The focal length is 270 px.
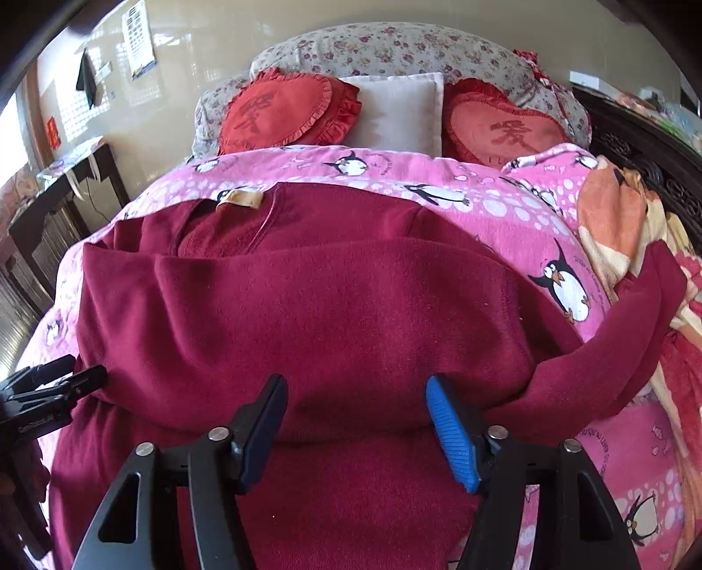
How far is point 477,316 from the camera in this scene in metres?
0.129

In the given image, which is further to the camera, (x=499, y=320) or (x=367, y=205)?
(x=367, y=205)

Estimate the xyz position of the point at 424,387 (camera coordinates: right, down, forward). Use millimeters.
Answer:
(32, 34, 116)

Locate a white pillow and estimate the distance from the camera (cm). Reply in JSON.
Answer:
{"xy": [399, 109], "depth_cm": 50.2}

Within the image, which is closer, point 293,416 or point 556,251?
point 293,416

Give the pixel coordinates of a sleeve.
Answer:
(622, 350)

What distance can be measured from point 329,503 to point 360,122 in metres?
0.649

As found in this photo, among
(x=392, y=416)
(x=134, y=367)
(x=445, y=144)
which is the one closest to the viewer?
(x=392, y=416)

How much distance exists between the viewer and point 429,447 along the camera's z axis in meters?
0.112

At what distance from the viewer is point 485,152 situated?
1.727 feet

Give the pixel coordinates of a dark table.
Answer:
[66, 184]

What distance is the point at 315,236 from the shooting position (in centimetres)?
17.4

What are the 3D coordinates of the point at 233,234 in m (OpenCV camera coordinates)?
(-0.092, -0.059, 0.188)

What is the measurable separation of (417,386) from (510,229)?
5.29 inches

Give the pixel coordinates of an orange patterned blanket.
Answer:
[614, 219]

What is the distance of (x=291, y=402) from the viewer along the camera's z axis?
12.2 cm

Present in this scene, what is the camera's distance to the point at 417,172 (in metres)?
0.246

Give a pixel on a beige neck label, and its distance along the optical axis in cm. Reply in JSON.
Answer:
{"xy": [241, 198], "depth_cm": 21.0}

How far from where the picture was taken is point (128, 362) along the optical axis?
0.149 metres

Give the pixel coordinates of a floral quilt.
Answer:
[395, 48]

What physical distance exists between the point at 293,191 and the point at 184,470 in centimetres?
19.9

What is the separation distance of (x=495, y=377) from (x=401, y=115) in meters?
0.630

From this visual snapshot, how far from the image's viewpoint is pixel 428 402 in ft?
0.357
